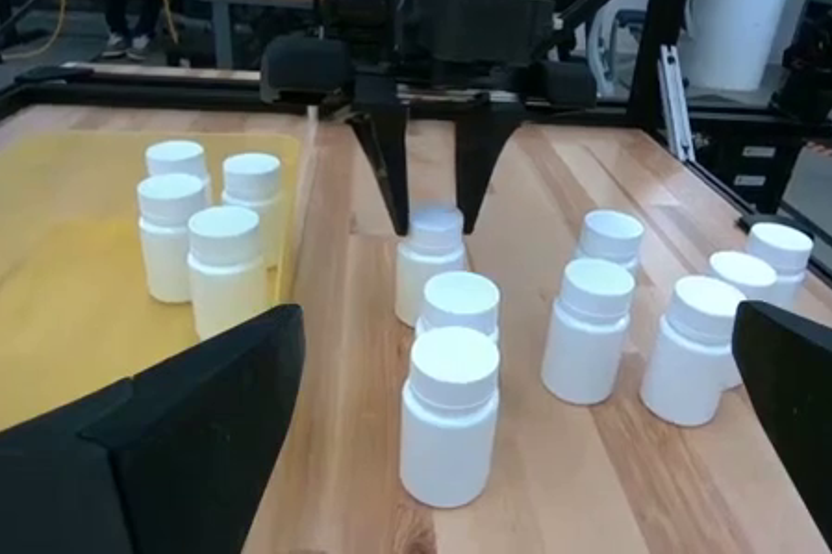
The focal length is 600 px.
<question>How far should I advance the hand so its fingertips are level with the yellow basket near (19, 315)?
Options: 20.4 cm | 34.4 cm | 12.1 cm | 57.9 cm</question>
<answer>20.4 cm</answer>
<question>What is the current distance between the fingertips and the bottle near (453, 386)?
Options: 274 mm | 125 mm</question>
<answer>125 mm</answer>
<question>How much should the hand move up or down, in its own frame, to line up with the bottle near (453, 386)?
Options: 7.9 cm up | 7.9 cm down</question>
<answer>7.9 cm down</answer>
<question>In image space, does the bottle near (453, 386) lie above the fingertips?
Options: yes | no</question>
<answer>no</answer>
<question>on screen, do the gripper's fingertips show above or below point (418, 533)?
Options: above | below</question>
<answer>above</answer>
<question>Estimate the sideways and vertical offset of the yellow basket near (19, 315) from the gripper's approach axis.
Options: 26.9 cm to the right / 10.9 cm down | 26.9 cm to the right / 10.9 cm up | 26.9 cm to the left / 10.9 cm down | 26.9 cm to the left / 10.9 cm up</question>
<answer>26.9 cm to the left / 10.9 cm down</answer>
